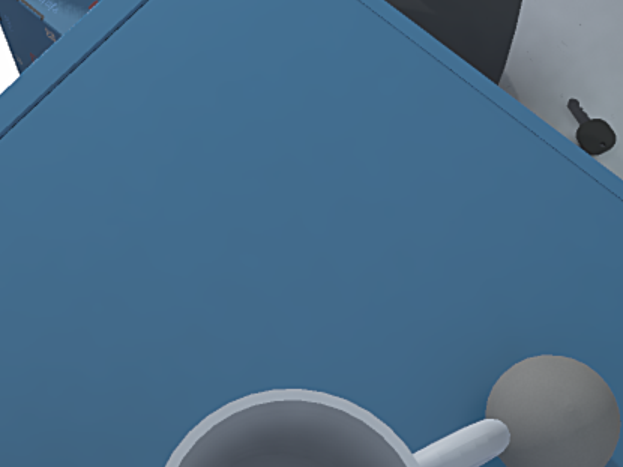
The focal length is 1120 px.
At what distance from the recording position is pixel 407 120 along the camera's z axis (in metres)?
0.438

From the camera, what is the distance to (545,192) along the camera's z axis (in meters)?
0.432

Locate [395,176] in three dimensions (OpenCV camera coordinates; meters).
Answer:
(0.032, -0.022, 0.430)

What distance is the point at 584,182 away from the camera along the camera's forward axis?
434 millimetres

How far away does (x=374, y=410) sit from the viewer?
40.0 cm

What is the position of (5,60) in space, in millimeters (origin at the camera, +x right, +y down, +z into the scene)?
(-219, -124, 789)

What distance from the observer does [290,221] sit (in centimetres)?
42.2

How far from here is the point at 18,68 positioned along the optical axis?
0.680 meters

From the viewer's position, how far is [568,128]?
2.621ft

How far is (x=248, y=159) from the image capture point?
0.429 meters

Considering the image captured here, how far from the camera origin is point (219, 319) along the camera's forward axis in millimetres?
407
